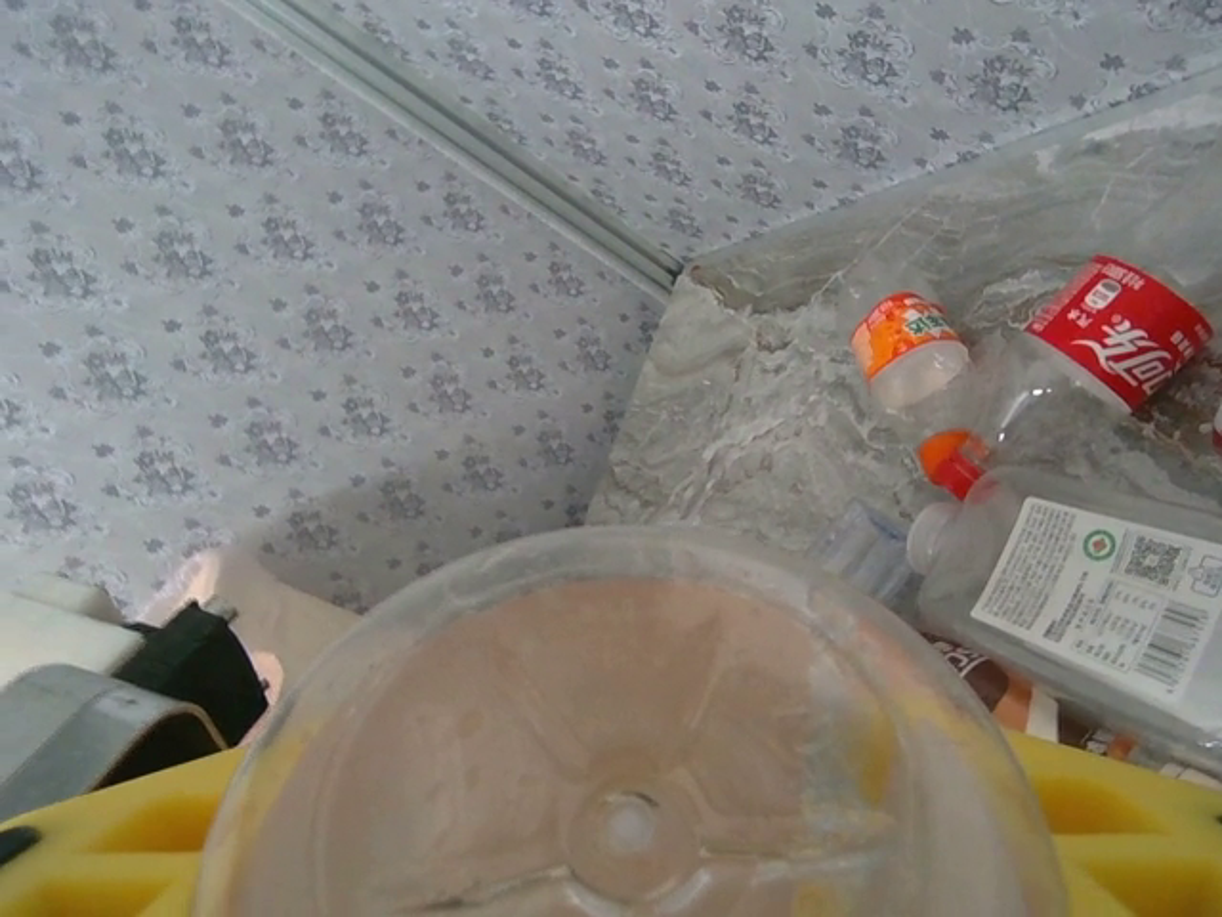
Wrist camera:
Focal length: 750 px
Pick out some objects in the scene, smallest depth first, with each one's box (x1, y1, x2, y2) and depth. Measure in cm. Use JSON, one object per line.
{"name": "clear bottle with white label", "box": [909, 468, 1222, 776], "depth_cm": 28.8}
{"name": "plastic bottle with red label", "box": [918, 183, 1222, 499], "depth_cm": 32.5}
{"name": "plastic bottle with orange label", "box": [832, 252, 970, 418], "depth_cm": 43.0}

